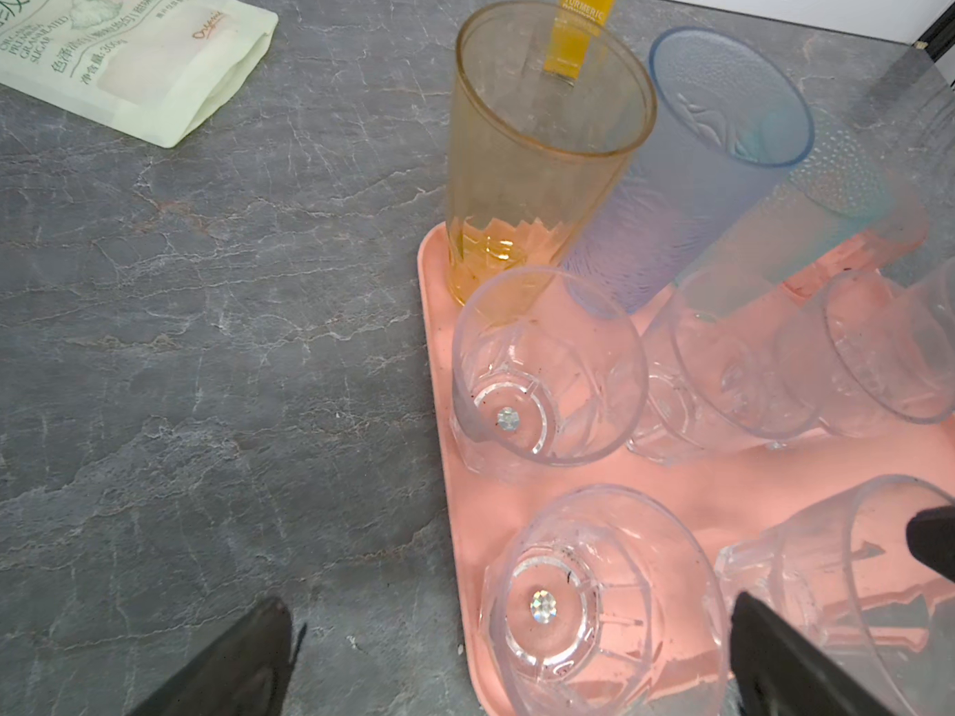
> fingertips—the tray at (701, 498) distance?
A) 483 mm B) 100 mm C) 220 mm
C
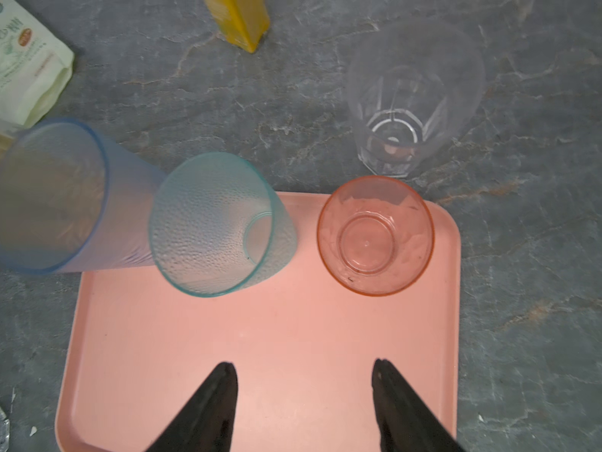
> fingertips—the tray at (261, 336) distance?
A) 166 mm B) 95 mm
A
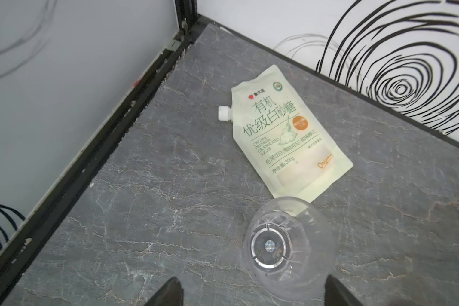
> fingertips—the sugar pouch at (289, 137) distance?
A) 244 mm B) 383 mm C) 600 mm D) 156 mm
A
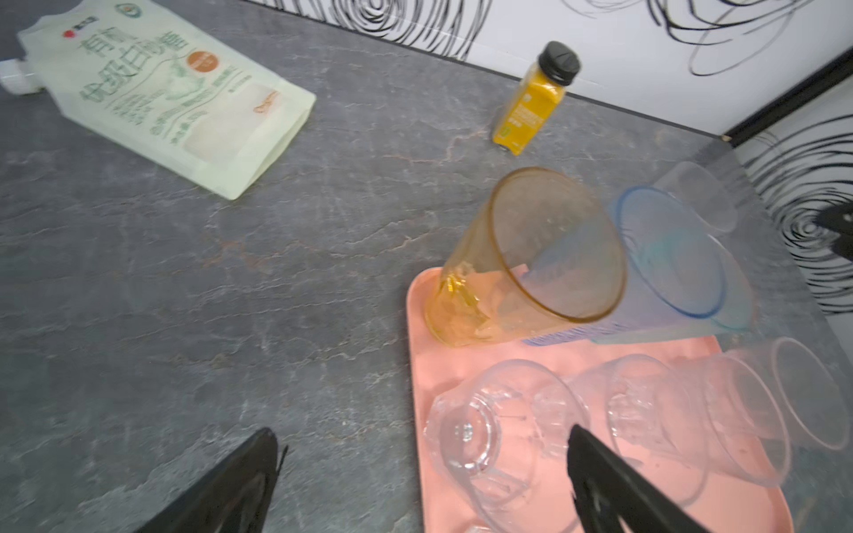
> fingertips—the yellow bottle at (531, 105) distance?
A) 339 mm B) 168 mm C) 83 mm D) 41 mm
A
